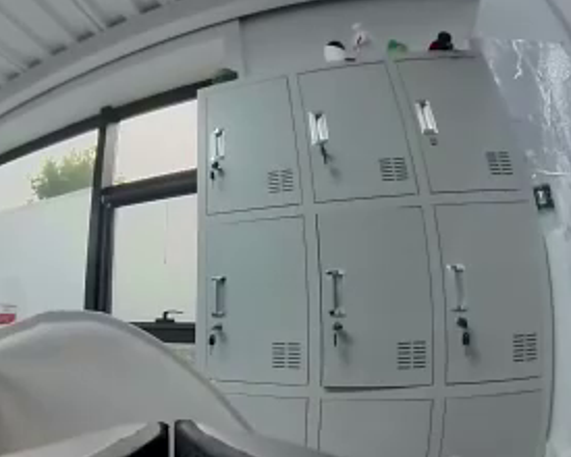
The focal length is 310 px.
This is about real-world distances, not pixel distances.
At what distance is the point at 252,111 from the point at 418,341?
789 mm

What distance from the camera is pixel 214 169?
0.94 m

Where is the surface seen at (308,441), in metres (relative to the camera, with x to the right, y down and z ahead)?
(0.088, 0.515, 0.701)

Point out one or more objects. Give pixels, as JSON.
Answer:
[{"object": "cushion", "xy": [50, 368]}]

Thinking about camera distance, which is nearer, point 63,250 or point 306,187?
point 306,187

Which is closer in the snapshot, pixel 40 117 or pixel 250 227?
pixel 250 227

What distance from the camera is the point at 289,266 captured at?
32.77 inches

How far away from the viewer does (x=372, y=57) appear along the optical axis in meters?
1.01

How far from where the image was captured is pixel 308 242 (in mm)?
847

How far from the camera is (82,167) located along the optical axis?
6.566 ft

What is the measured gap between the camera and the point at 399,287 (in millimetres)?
796

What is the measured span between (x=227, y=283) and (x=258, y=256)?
11.1 cm

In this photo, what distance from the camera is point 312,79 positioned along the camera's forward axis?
3.260ft

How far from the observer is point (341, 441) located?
69.8 centimetres

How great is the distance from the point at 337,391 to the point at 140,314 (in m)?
1.32

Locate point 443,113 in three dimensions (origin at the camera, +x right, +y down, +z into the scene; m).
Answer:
(0.465, -0.328, 0.922)

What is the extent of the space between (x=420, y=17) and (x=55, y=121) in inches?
102.16
